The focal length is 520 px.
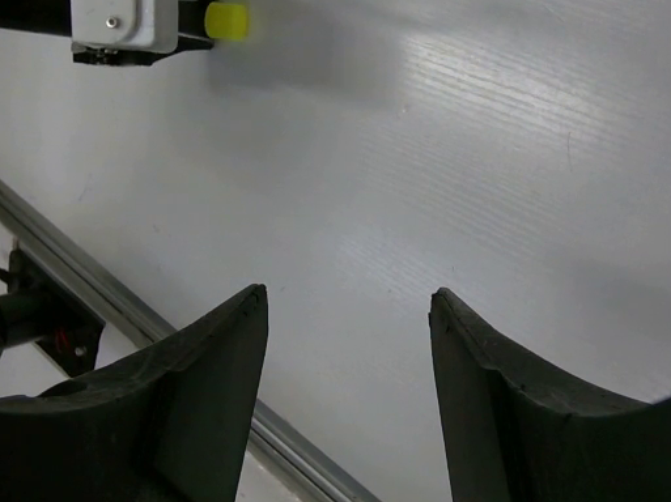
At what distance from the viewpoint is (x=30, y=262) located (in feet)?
2.12

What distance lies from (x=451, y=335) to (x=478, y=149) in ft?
0.71

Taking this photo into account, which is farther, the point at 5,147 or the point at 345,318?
the point at 5,147

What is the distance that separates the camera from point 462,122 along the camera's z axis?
305 millimetres

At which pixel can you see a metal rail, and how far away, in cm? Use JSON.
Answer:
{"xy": [331, 471], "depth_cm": 42.3}

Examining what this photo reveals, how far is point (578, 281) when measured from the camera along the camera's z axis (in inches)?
11.06

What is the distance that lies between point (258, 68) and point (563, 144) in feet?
0.77

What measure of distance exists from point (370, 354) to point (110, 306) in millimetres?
340

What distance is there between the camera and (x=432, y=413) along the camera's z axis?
0.35 meters

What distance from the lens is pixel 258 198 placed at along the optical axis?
1.365 ft

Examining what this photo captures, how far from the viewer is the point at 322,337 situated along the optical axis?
0.40 meters

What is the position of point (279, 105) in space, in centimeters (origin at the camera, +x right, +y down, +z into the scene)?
(-4.2, -11.0, 38.7)

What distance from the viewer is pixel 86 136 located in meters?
0.55

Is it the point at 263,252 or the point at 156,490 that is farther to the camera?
the point at 263,252

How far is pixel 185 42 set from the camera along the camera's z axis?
0.38 metres

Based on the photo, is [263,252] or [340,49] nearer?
[340,49]

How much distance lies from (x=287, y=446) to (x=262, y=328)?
13.18 inches

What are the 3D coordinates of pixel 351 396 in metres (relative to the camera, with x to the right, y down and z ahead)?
(0.012, 0.111, 0.394)
